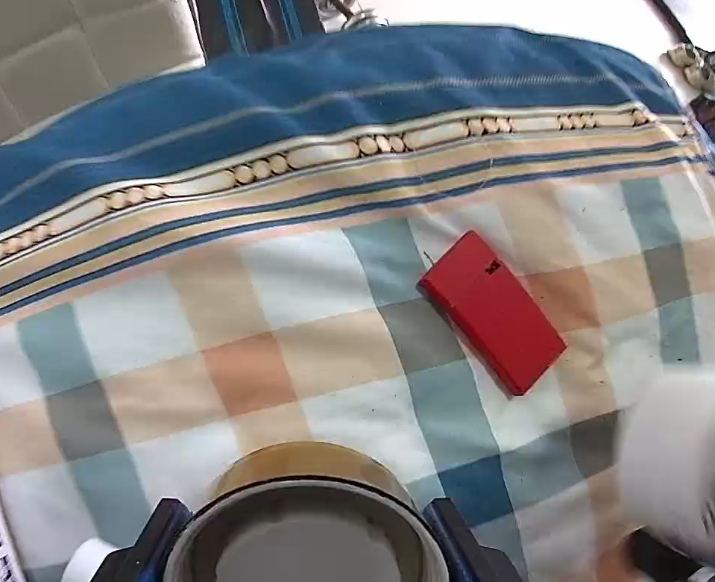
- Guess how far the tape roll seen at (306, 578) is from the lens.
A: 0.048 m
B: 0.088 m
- B
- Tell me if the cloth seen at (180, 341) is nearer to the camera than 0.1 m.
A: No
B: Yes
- A
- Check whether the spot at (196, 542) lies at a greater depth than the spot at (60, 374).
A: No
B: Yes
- A
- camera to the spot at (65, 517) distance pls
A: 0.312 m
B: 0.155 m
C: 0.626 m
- B
